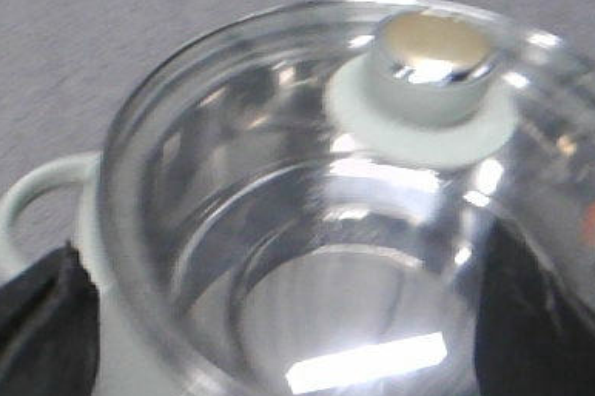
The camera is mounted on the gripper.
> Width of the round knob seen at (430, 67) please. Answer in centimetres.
I'd put it at 4.1 cm.
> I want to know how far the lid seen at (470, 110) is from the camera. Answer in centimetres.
27.0 cm or so.
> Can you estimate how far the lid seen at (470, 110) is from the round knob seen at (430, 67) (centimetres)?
Around 2.5 cm.
